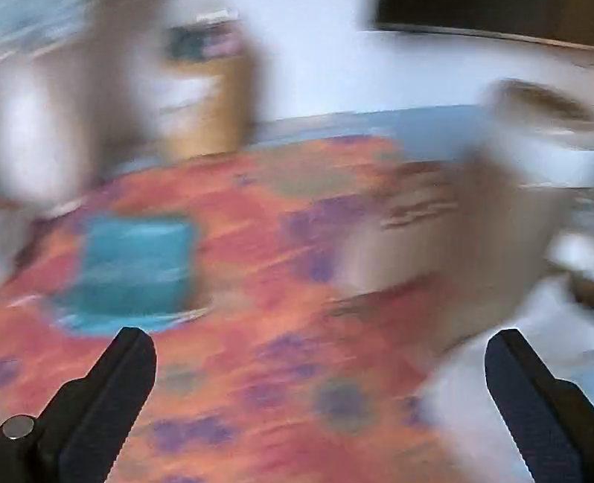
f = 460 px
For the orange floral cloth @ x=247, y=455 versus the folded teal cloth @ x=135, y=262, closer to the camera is the orange floral cloth.
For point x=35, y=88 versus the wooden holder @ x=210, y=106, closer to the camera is point x=35, y=88.
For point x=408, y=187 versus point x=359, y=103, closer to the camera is point x=408, y=187.
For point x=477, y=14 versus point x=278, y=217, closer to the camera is point x=278, y=217.
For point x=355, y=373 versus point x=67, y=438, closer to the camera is point x=67, y=438.
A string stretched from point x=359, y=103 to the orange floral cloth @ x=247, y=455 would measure 51.8 centimeters.
